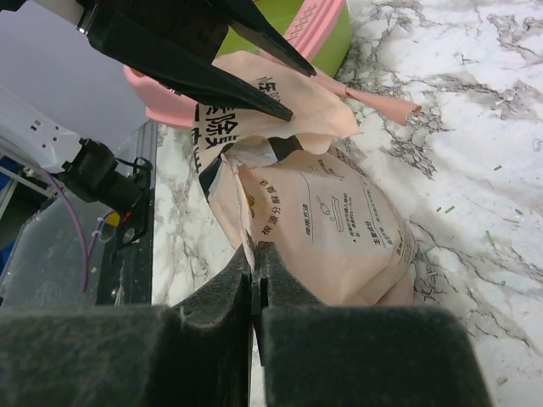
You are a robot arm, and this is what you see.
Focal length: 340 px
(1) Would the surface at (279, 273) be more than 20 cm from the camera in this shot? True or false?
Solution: False.
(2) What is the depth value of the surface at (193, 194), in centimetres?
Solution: 53.8 cm.
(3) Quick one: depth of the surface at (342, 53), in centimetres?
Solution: 46.8 cm.
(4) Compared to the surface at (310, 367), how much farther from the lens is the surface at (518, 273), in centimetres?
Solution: 20.2 cm.
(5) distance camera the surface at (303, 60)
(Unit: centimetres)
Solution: 21.2 cm.
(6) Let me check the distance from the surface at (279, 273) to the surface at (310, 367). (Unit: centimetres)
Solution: 7.1 cm.
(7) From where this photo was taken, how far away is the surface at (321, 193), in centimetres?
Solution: 19.6 cm.
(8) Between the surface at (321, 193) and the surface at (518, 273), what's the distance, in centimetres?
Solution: 15.9 cm.
